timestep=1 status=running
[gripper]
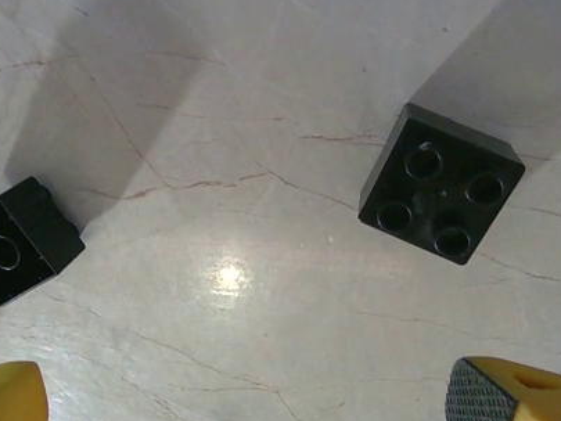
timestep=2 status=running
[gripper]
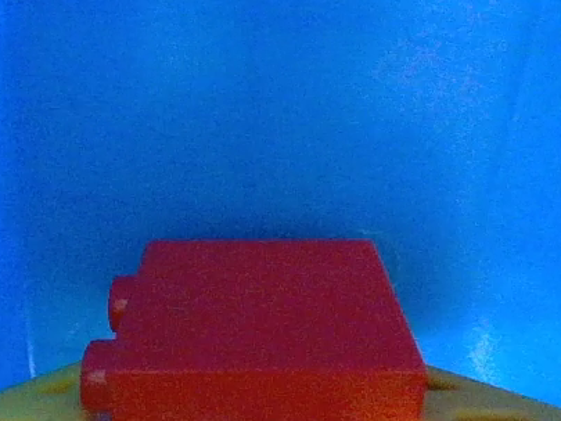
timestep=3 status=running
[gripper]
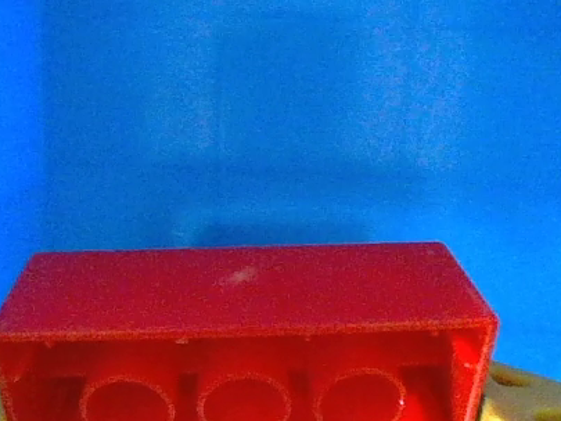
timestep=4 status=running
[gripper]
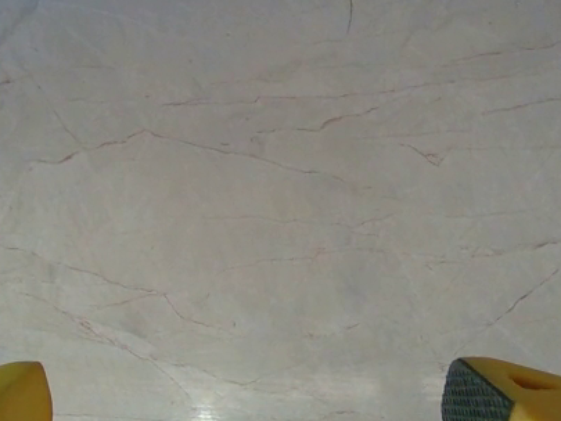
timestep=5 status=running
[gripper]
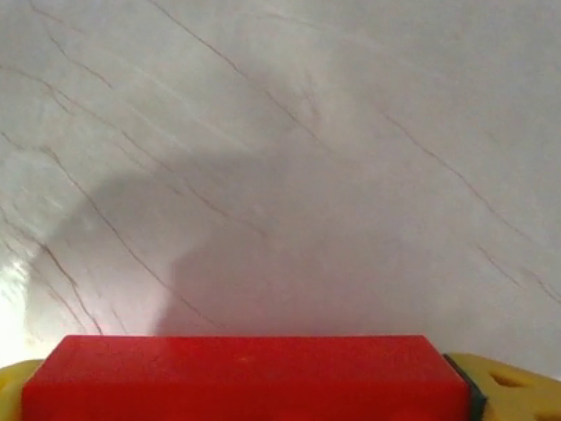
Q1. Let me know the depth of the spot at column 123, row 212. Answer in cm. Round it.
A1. roughly 10 cm

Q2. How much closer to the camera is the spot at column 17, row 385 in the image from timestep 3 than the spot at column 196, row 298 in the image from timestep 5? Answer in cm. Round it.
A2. 4 cm

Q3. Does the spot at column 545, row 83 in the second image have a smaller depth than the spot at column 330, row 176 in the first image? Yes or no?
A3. yes

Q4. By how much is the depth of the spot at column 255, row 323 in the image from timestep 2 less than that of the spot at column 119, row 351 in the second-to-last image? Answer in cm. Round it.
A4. 22 cm

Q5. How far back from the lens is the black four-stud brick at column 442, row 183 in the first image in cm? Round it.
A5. roughly 14 cm

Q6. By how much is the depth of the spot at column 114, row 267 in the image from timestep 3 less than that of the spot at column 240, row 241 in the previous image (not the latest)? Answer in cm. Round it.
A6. 20 cm

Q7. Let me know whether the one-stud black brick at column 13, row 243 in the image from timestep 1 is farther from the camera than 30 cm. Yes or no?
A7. no

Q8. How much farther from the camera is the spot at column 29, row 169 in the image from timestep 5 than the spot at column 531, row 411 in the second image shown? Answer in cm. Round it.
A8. 2 cm

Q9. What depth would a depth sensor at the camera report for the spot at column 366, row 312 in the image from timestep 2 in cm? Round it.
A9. roughly 8 cm

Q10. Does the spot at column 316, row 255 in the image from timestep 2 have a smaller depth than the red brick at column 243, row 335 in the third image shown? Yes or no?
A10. no

